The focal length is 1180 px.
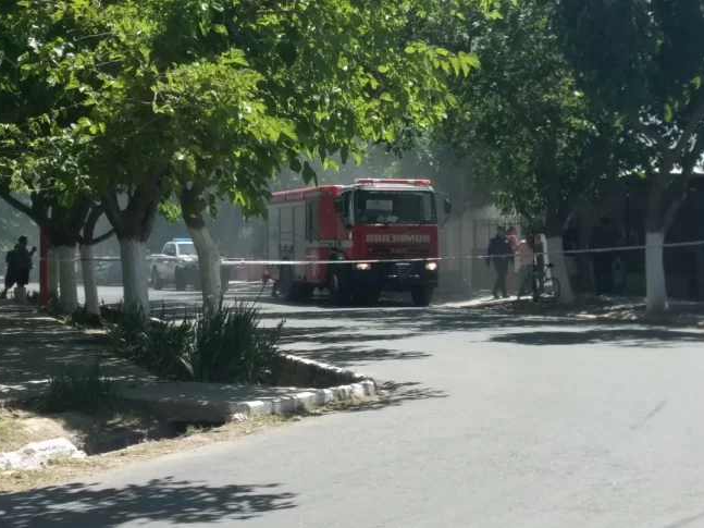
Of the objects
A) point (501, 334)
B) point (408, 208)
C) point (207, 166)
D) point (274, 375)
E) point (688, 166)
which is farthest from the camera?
point (408, 208)

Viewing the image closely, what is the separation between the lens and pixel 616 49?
2178 cm

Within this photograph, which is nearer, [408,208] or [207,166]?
[207,166]

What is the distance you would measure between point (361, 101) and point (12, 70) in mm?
4367

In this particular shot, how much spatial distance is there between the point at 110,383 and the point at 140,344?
3.61 metres

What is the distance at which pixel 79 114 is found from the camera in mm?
15310

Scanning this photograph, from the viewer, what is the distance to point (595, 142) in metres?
26.1

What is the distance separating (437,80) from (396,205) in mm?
15652

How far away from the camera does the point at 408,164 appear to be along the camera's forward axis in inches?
2059

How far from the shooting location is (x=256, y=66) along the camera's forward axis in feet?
43.5

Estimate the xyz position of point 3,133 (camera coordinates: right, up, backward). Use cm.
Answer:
(-399, 150, -1348)

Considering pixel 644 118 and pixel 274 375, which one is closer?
pixel 274 375

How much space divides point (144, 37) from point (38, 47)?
199 centimetres

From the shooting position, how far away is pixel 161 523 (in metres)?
7.11

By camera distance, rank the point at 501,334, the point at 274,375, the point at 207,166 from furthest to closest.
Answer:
the point at 501,334, the point at 274,375, the point at 207,166

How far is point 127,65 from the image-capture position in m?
12.0

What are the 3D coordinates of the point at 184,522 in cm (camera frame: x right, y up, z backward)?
(-101, -156, -712)

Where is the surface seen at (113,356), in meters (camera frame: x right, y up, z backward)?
(-3.20, -1.24, -15.82)

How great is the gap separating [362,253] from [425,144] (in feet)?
49.2

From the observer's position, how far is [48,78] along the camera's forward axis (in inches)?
496

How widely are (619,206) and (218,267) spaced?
17555 millimetres

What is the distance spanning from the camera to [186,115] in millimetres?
11195

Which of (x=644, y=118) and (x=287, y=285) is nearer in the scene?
(x=644, y=118)
